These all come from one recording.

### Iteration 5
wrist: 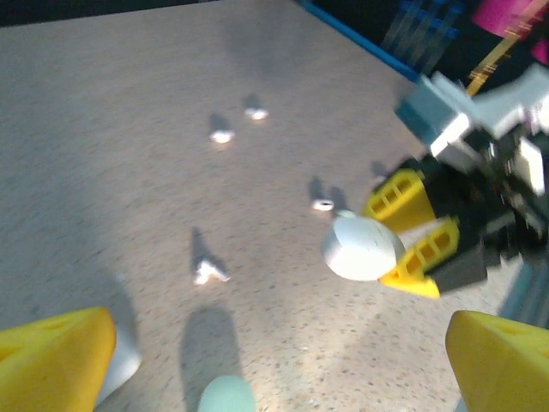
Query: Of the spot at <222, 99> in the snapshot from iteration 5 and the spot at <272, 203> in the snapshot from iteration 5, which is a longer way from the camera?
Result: The spot at <222, 99> in the snapshot from iteration 5
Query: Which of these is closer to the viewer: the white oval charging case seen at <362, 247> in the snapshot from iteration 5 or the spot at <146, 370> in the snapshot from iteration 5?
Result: The white oval charging case seen at <362, 247> in the snapshot from iteration 5

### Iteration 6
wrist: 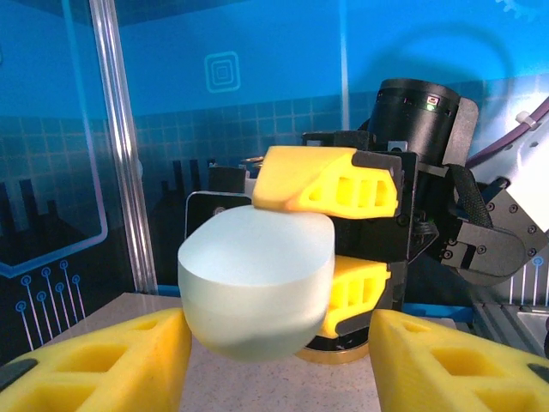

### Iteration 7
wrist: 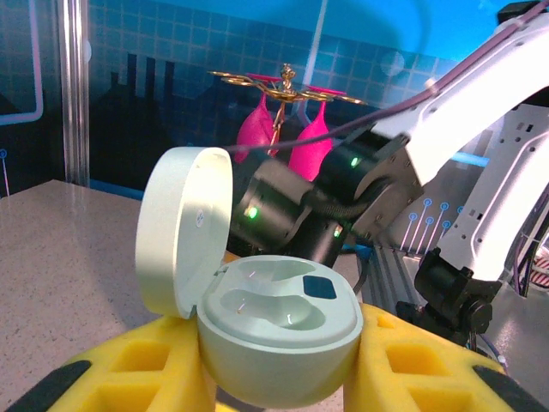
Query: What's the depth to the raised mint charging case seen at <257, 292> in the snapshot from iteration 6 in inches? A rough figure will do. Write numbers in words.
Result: Three inches
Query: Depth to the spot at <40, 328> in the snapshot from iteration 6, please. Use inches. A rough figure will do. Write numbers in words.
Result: Twenty-three inches

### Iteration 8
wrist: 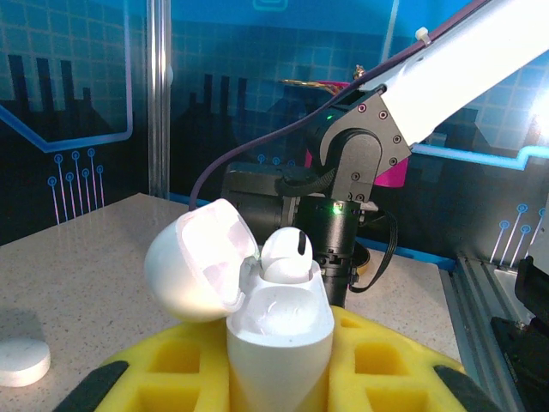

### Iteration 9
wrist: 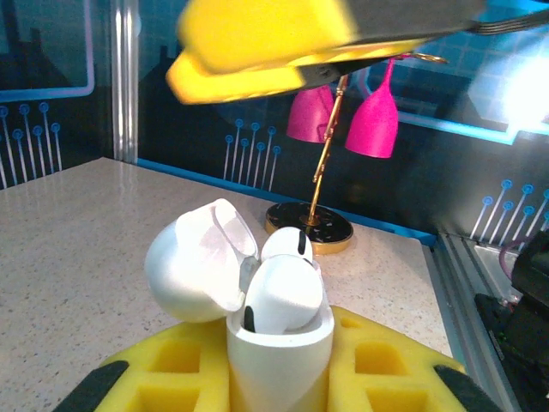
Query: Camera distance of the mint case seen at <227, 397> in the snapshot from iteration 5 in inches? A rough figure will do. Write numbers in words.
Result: Nine inches
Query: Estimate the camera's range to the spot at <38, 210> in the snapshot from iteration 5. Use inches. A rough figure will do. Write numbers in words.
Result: Twelve inches
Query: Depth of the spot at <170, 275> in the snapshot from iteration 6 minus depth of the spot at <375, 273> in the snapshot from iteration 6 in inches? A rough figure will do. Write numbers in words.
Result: Twenty-seven inches
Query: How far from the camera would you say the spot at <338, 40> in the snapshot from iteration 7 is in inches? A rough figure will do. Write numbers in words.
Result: Twenty-five inches
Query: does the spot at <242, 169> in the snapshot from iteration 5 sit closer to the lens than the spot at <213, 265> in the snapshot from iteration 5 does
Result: No
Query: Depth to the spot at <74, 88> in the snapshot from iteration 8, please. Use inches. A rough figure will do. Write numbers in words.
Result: Twenty-four inches
